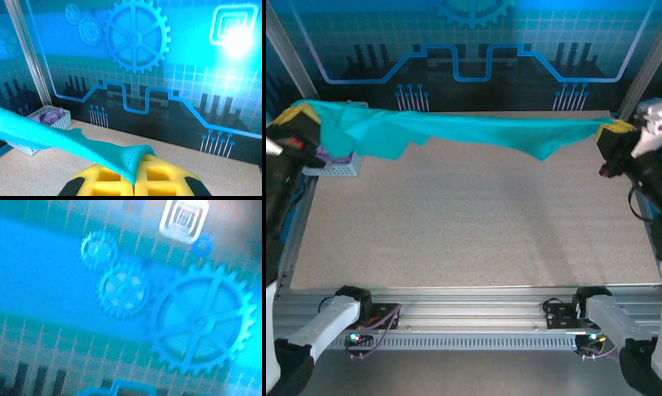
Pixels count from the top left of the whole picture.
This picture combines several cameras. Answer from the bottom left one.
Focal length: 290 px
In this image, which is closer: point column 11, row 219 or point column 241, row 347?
point column 11, row 219

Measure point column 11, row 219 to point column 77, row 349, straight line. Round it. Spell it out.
twelve inches

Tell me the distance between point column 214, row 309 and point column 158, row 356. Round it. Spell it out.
seven inches

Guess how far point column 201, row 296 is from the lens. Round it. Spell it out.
twenty-seven inches

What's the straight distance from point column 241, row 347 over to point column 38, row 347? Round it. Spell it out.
twenty inches

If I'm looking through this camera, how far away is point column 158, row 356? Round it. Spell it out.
twenty-eight inches

